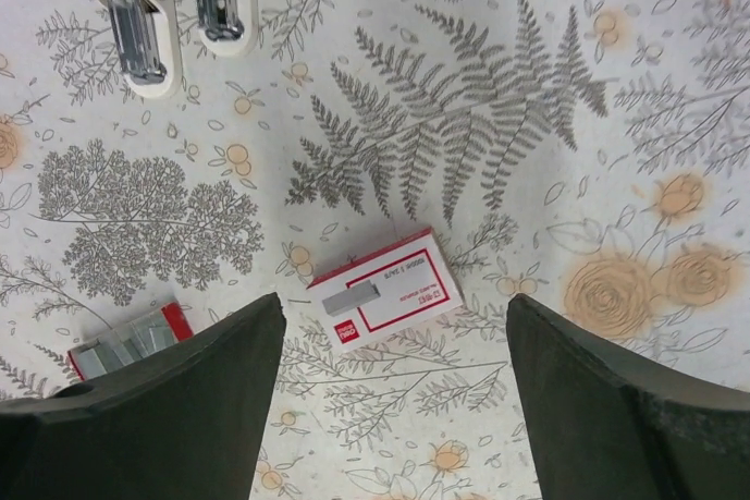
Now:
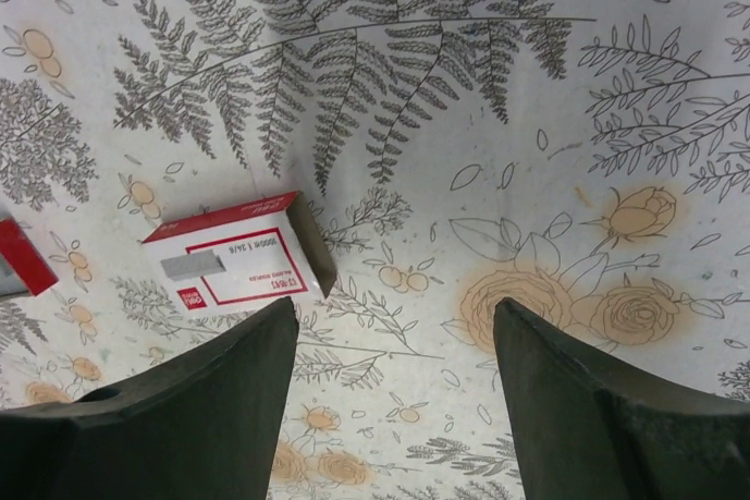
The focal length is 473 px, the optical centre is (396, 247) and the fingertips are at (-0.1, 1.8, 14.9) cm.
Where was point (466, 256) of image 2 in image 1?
[563, 255]
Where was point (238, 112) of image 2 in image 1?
[385, 176]
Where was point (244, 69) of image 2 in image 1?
[391, 145]
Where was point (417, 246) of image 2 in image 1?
[525, 255]
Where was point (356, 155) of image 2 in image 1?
[474, 192]
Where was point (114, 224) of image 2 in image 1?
[270, 289]
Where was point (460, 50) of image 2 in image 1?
[539, 110]
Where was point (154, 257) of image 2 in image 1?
[316, 298]
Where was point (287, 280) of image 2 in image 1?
[433, 293]
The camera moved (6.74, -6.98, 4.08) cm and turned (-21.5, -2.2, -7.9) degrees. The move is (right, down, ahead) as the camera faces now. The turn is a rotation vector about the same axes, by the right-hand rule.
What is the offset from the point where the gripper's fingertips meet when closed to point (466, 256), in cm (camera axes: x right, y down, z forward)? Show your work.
Match in image 1: (563, 255)
Lens distortion: small
Corrected for the turn = (563, 255) rotated by (21.5, 2.2, 7.9) degrees = (604, 96)
Parallax in y = 96 - 256 = -160 px
Pixels from centre = 96 - 247 = -151 px
Depth = (focal length * move down - pixels from centre * move ahead) / parallax = (473 * (-6.98) - (-151) * 4.08) / (-160) = (-3301.54 - (-616.08)) / (-160) = -2685.46 / (-160) = 16.8 cm
Right of the camera = (x - centre x) * depth / focal length = (466 - 396) * 16.8 / 473 = 2.5 cm
Down from the camera = (y - centre y) * depth / focal length = (256 - 247) * 16.8 / 473 = 0.3 cm
From the fingertips = (right, down, depth) - fingertips = (2.5, 0.3, 16.8) - (-0.1, 1.8, 14.9) = (2.6, -1.5, 1.9) cm
If I closed now, would that point be between the fingertips? no
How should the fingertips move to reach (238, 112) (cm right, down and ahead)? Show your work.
Match in image 1: (385, 176)
Lens distortion: small
Corrected for the turn = (385, 176) rotated by (21.5, 2.2, 7.9) degrees = (428, -26)
Parallax in x = 428 - 238 = 190 px
Pixels from centre = 428 - 396 = 32 px
Depth = (focal length * move right - pixels from centre * move ahead) / parallax = (473 * 6.74 - 32 * 4.08) / 190 = (3188.02 - 130.56) / 190 = 3057.46 / 190 = 16.1 cm
Right of the camera = (x - centre x) * depth / focal length = (238 - 396) * 16.1 / 473 = -5.4 cm
Down from the camera = (y - centre y) * depth / focal length = (112 - 247) * 16.1 / 473 = -4.6 cm
From the fingertips = (right, down, depth) - fingertips = (-5.4, -4.6, 16.1) - (-0.1, 1.8, 14.9) = (-5.3, -6.4, 1.2) cm
If I closed now, would that point be between the fingertips? no
